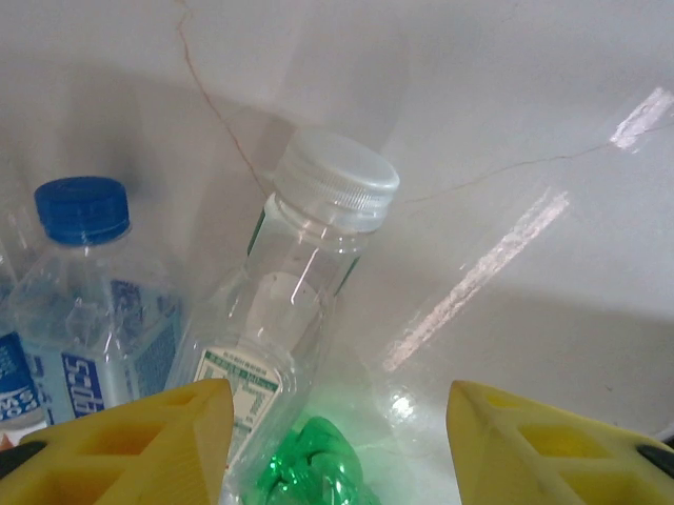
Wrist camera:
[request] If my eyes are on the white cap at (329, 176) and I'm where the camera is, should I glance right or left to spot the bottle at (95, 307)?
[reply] Left
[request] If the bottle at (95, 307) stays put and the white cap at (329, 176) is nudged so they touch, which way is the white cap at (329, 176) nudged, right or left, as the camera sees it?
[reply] Left
